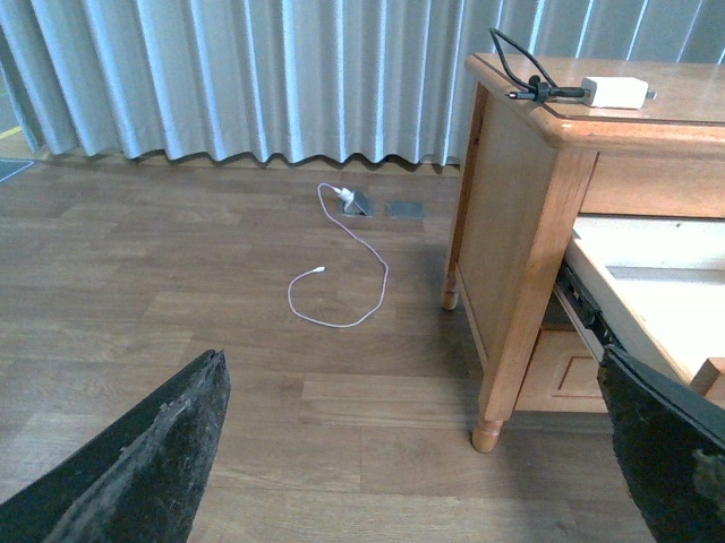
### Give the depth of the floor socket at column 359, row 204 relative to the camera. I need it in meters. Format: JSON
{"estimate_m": 1.452}

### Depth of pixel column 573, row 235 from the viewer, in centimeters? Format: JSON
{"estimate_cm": 48.8}

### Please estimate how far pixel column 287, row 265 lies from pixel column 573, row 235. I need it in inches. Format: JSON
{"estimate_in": 30.9}

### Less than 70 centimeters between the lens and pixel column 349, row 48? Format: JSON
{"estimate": false}

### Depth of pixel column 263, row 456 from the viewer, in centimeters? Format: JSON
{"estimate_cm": 69.1}

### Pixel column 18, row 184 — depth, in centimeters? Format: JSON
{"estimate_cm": 154.6}

